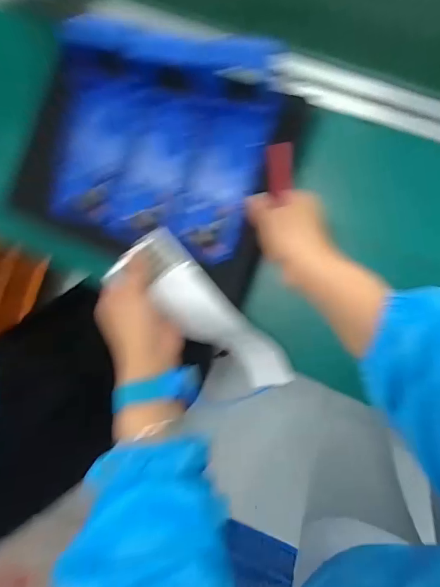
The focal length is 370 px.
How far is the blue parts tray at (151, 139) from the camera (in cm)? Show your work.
Opposite edges: (236, 37), (205, 264)
Actual size ≈ 26.2 cm
Size in pixels = √((236 − 205)² + (264 − 37)²) = 229 px
Depth = focal length × actual size ÷ size in pixels = 370 × 26.2 ÷ 229 = 42.3 cm
